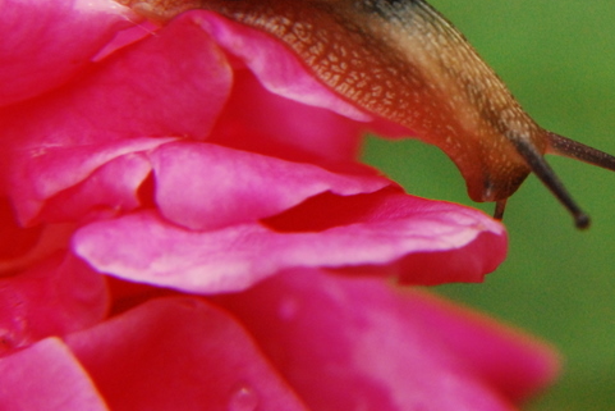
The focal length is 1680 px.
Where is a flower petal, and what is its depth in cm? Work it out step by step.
Location: (303, 245)
Edges: (77, 252), (506, 237)
Size in the image = sqrt((506 - 77)^2 + (252 - 237)^2) = 429 px
Actual size ≈ 2.7 cm
Distance = focal length * actual size / size in the image = 1680 * 2.7 / 429 = 10.6 cm
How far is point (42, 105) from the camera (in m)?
0.12
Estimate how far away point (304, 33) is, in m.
0.13
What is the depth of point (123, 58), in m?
0.12
